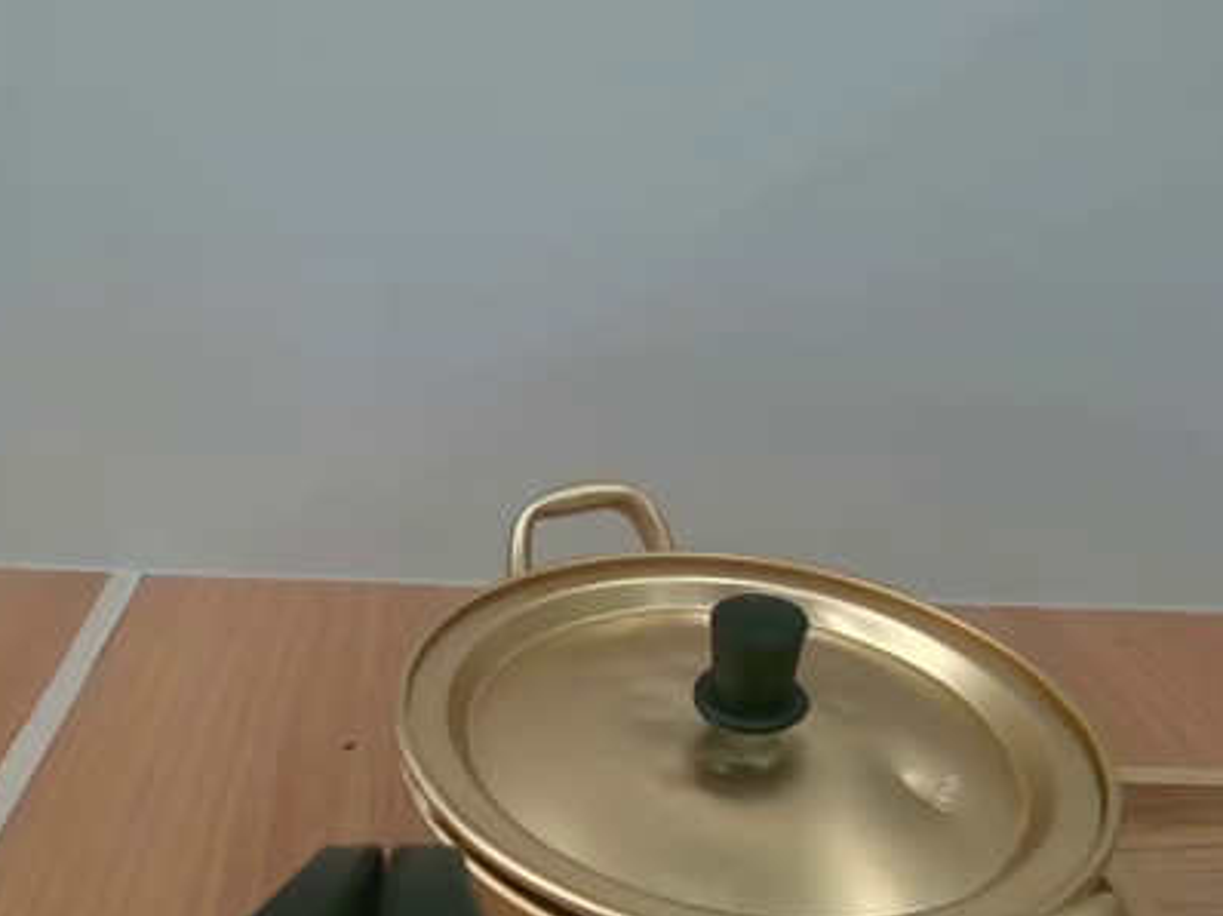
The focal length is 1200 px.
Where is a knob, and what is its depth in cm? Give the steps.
Pixel: (754, 696)
Edges: (752, 594), (752, 733)
Span in the image = 733 - 594 = 139 px
Physical span ≈ 3.3 cm
Distance = focal length * physical span / span in the image = 1200 * 3.3 / 139 = 28.5 cm
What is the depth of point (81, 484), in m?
0.48
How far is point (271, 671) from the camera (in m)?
0.44
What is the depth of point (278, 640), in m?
0.46
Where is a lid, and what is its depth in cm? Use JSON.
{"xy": [739, 763], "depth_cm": 27.3}
